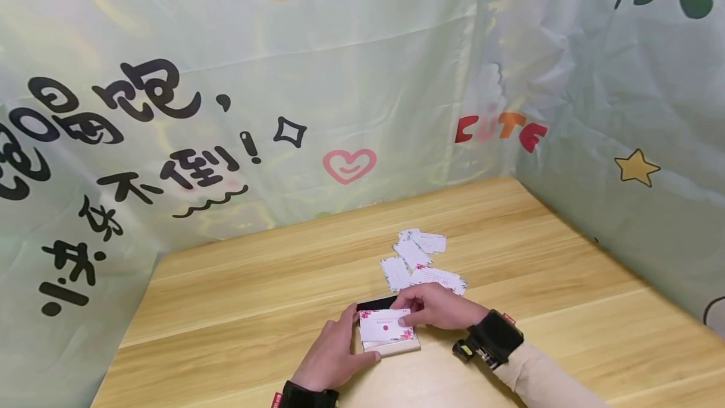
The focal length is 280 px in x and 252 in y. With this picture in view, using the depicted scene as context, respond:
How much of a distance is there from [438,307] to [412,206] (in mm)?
375

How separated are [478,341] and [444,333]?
0.087m

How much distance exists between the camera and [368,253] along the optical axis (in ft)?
2.141

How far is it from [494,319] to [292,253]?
464 mm

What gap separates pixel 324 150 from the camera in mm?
612

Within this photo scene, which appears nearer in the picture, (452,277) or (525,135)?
(452,277)

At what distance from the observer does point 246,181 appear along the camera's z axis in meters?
0.633

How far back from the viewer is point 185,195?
624 millimetres

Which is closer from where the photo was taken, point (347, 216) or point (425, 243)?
point (425, 243)

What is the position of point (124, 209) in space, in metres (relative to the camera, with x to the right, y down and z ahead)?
(-0.533, 0.013, 0.609)

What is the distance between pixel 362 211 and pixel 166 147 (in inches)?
18.77

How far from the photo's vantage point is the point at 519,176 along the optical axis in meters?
0.764

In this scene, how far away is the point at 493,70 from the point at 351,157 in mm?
360

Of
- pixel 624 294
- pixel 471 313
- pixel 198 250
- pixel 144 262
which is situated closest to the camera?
pixel 471 313

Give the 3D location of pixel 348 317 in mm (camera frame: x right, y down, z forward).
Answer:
(-24, 216, 481)

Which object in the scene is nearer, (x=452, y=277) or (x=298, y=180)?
(x=452, y=277)

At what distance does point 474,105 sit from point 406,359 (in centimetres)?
57.5

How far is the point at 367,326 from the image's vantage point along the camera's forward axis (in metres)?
0.498

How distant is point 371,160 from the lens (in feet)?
2.154

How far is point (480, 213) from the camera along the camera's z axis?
70.9 centimetres

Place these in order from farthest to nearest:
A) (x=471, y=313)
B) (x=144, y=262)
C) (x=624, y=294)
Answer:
(x=144, y=262) > (x=624, y=294) > (x=471, y=313)

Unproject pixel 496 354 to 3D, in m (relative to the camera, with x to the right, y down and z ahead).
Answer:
(0.183, 0.228, 0.392)

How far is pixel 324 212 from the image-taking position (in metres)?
0.782
